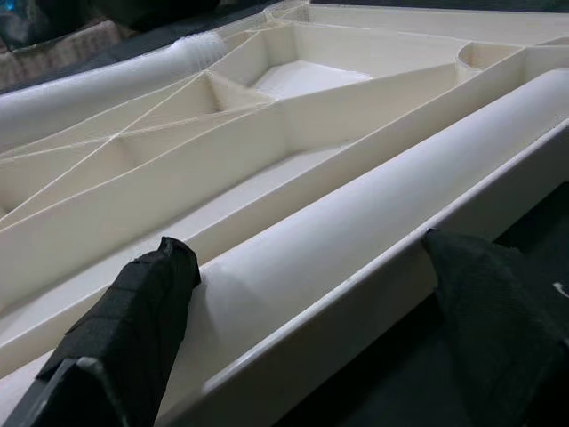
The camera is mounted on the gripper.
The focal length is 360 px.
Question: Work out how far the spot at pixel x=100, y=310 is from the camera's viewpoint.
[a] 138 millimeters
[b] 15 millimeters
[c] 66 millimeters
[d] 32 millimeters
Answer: [c]

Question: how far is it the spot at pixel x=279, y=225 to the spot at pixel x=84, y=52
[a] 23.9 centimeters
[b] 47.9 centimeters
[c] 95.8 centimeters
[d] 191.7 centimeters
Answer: [c]

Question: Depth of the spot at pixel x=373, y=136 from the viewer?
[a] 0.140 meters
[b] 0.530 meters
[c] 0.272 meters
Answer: [a]

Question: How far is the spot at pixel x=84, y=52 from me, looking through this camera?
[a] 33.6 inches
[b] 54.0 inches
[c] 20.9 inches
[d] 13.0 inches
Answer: [a]

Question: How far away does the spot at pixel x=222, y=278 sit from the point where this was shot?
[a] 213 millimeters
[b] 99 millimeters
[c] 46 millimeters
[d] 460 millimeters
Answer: [b]

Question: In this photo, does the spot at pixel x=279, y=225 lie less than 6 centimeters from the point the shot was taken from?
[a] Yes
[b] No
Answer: [b]

